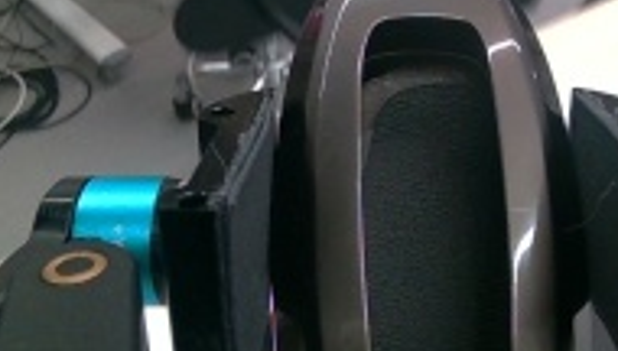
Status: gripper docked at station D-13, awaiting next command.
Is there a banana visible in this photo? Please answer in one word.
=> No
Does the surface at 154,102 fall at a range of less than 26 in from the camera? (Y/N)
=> N.
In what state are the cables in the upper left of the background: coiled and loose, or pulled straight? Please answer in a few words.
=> Coiled and loose
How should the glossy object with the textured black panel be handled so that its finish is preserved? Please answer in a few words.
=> Grip gently to avoid scratches.
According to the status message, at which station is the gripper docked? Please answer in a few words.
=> Station D-13
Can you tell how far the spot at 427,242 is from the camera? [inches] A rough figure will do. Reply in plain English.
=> It's roughly 4 in from the lens.
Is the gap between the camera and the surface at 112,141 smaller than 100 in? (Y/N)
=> Y.
